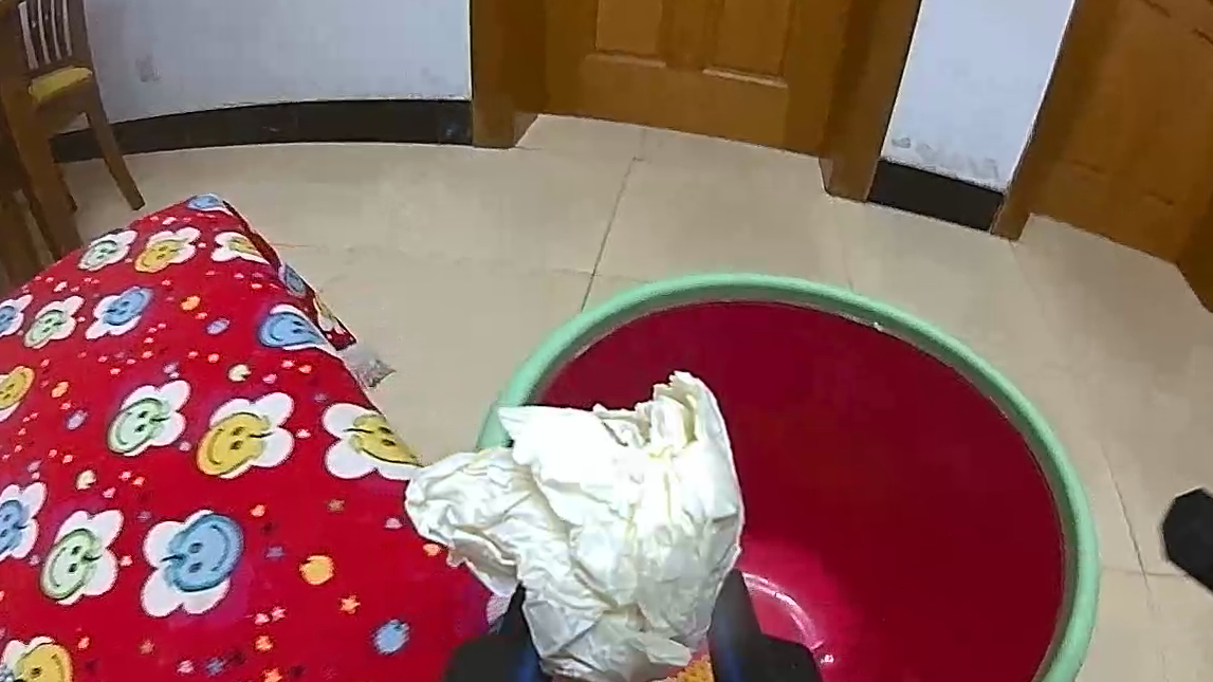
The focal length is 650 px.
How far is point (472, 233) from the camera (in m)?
1.24
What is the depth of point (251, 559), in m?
0.16
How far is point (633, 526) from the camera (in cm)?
9.7
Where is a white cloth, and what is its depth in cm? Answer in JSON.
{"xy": [605, 511], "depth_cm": 9.8}
